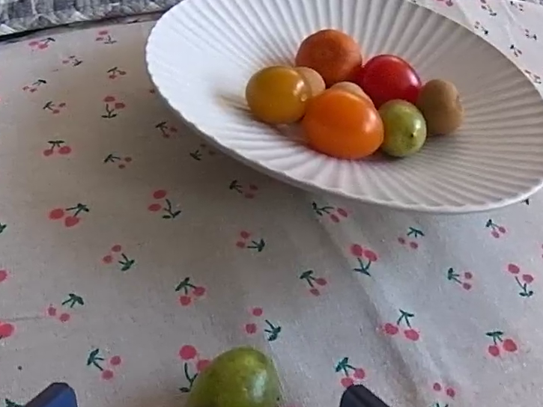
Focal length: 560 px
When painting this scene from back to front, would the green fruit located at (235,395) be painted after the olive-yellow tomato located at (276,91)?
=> yes
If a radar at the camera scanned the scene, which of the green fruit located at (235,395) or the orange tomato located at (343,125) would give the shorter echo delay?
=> the green fruit
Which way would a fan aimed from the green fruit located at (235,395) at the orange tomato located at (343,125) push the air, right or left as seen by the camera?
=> right
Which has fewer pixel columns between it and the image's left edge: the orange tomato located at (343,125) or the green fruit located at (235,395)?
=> the green fruit
